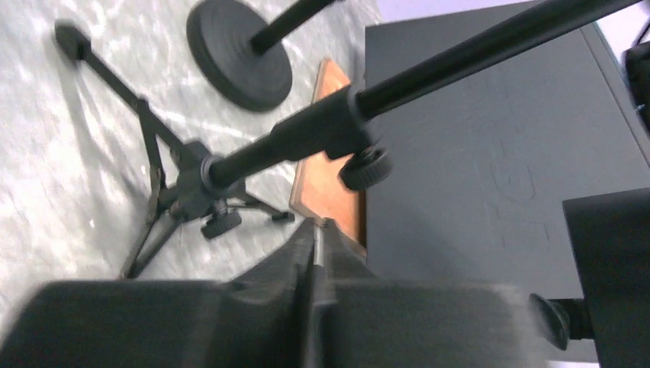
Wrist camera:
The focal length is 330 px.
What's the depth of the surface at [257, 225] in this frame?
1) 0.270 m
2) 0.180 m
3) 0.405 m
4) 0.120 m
1
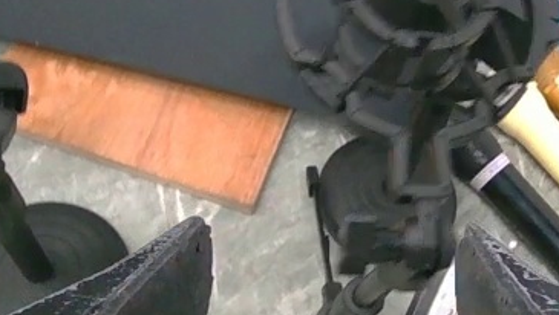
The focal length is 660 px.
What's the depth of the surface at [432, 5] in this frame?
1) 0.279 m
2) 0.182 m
1
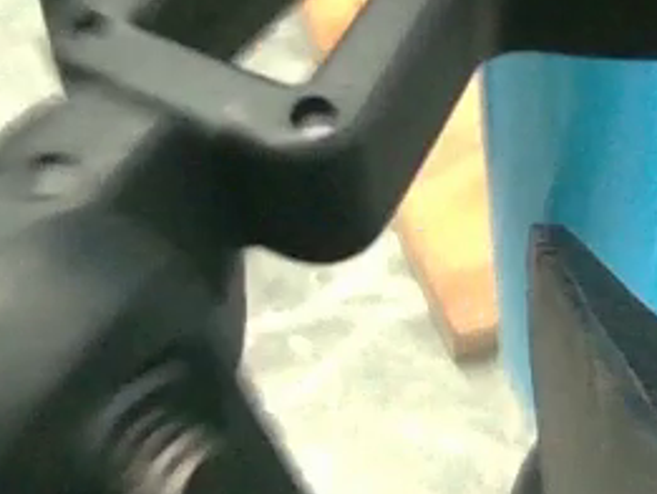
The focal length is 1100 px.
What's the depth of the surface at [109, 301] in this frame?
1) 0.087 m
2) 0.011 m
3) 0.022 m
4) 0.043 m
1
